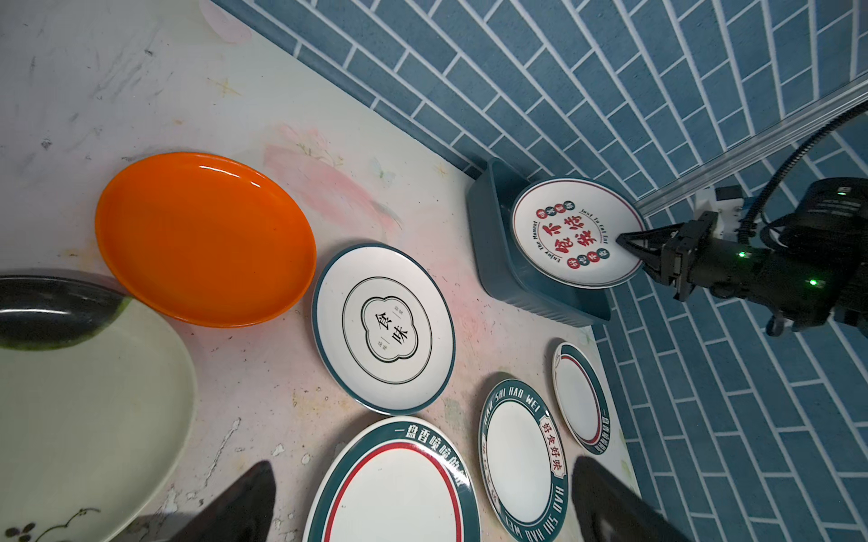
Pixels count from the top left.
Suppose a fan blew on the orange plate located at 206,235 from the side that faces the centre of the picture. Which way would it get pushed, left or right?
left

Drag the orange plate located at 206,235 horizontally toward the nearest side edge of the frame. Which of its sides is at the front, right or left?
left

